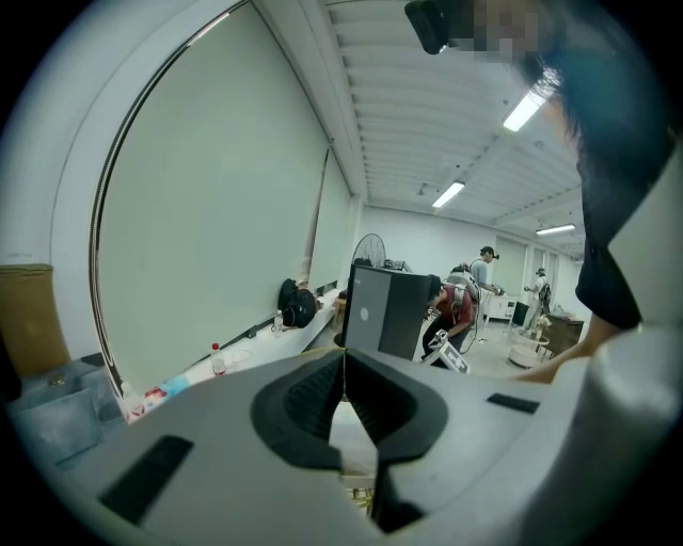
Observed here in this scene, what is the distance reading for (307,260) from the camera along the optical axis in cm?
190.8

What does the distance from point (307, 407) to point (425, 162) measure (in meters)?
3.157

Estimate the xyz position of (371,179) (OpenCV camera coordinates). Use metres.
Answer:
(0.618, -1.964, 3.127)

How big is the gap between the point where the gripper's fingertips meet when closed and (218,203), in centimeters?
91.5

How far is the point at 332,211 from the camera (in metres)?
2.395

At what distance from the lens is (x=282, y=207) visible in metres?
1.206

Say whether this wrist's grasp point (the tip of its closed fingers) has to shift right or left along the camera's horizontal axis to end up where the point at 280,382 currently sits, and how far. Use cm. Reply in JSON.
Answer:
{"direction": "left", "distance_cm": 3.7}

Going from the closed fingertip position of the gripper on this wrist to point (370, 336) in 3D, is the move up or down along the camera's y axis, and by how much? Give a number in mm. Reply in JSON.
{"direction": "down", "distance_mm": 340}

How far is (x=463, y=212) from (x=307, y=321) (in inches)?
181.54

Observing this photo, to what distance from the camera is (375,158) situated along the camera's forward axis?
7.836 feet

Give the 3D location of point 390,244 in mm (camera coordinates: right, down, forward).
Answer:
(1178, -672, 3897)

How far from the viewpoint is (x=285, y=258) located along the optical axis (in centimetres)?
142.1

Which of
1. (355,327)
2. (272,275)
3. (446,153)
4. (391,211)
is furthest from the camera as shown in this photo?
(391,211)

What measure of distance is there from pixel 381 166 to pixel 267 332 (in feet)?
10.188

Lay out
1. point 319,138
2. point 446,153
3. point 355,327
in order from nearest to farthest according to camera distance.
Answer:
point 355,327, point 319,138, point 446,153

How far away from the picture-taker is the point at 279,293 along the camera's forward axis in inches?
55.46

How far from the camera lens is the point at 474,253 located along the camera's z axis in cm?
359.7

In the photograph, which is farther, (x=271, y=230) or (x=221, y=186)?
(x=271, y=230)

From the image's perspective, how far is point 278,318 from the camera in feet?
3.830

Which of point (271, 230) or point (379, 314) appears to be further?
point (271, 230)

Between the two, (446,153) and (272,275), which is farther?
(446,153)

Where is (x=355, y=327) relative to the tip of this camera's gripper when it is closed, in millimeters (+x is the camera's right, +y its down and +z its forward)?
(81, 335, 956)

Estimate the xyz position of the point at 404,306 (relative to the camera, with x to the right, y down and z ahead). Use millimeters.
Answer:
(352, 200, 868)

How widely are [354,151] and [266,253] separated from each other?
6.673ft

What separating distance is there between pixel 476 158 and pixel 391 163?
1391 mm

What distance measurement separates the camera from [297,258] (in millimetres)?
1631

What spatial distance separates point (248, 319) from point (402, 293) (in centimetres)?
104.9
